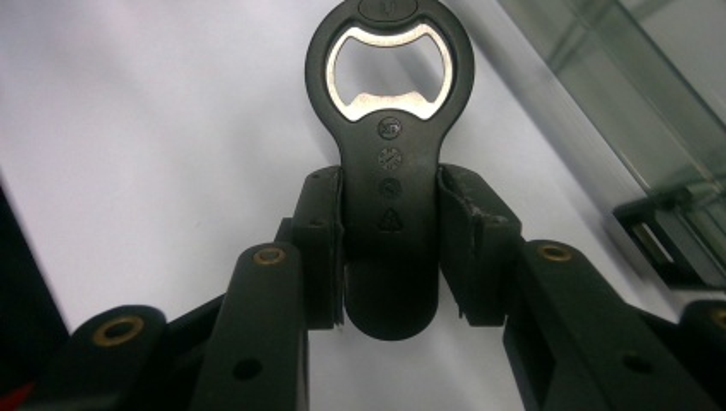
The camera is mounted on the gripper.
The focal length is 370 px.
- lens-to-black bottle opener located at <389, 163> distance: 0.091 m
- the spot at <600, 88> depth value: 0.104 m
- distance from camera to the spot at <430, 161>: 0.091 m
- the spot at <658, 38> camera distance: 0.115 m
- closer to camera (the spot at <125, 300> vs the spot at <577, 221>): The spot at <577, 221>
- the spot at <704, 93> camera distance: 0.111 m
